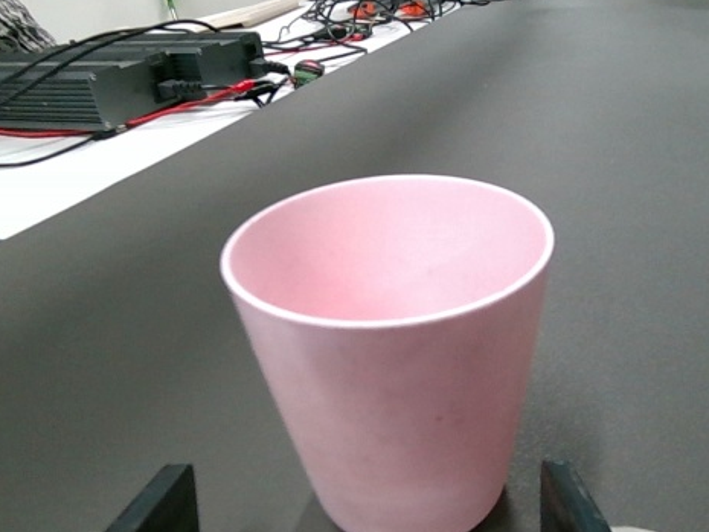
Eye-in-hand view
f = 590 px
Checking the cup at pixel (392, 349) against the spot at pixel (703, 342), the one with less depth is the cup at pixel (392, 349).
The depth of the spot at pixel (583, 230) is 0.302 m.
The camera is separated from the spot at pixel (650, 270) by 0.261 m.
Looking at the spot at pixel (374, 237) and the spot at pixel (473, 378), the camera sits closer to the spot at pixel (473, 378).
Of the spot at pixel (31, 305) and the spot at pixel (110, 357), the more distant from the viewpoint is the spot at pixel (31, 305).
